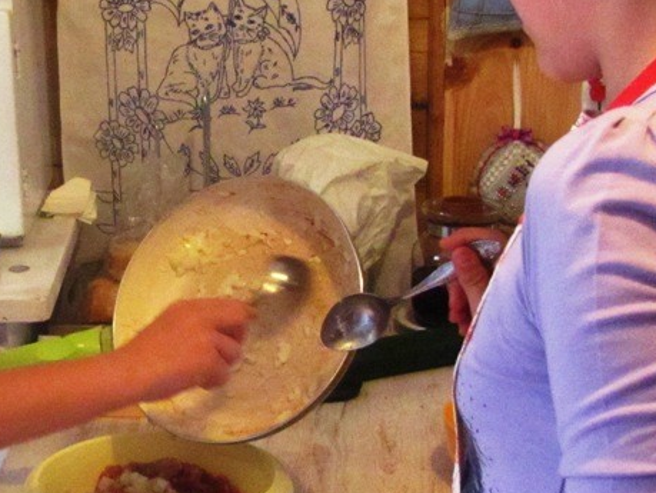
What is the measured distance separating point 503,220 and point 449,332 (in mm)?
230

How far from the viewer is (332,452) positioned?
4.15 ft

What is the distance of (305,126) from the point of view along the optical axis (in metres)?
1.81

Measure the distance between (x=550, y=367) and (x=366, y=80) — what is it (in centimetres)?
124

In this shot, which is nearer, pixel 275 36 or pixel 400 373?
pixel 400 373

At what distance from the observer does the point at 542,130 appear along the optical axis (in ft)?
5.92

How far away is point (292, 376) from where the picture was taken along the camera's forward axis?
1.10 metres

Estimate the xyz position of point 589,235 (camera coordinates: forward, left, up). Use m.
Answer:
(0.56, -0.10, 0.00)

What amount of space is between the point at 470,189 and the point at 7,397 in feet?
3.45

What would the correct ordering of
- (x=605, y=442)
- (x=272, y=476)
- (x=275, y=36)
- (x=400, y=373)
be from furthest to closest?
(x=275, y=36) > (x=400, y=373) > (x=272, y=476) > (x=605, y=442)

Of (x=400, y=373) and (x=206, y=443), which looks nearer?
(x=206, y=443)

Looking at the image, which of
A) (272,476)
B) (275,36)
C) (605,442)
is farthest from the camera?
(275,36)

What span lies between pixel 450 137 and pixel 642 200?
127 cm

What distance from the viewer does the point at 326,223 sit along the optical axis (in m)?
1.17

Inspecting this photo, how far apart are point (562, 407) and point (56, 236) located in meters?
1.09

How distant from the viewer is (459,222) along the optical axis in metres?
1.63

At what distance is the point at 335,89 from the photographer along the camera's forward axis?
179cm

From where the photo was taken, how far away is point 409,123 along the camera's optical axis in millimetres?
1806

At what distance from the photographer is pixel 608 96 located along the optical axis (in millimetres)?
689

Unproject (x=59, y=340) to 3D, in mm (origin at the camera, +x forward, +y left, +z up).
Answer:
(1040, 209, -74)

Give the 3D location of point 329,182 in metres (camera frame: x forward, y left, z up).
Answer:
(1.62, 0.00, 0.08)

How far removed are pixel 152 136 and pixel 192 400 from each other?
2.54 ft
